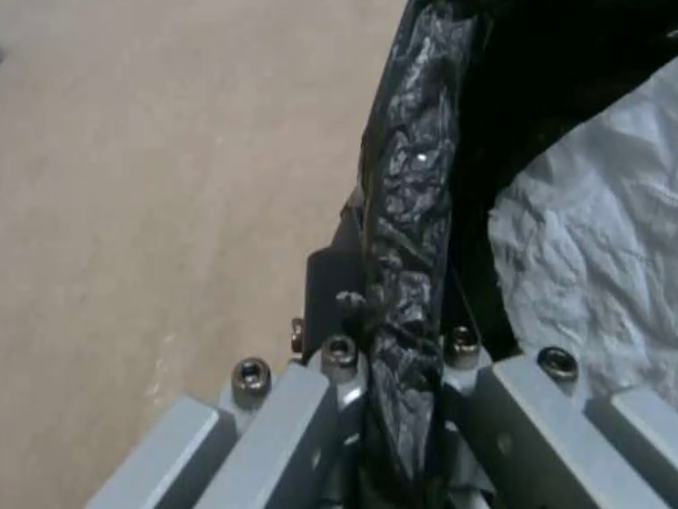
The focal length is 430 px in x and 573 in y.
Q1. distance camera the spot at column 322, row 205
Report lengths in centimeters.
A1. Approximately 65cm.

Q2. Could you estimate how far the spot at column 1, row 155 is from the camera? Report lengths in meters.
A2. 0.82m from the camera.

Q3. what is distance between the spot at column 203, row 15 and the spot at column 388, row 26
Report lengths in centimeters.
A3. That's roughly 45cm.

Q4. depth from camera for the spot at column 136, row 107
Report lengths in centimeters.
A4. 85cm, roughly.

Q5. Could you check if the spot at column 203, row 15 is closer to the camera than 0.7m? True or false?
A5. false

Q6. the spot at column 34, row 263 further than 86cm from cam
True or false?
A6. false

